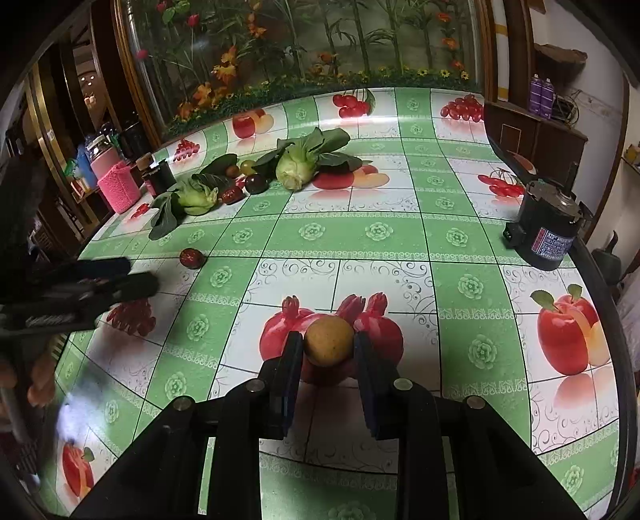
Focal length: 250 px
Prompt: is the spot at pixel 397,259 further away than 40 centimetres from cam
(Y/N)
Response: N

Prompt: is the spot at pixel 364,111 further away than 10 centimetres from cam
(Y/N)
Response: Y

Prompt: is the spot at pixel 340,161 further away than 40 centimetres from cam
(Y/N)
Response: N

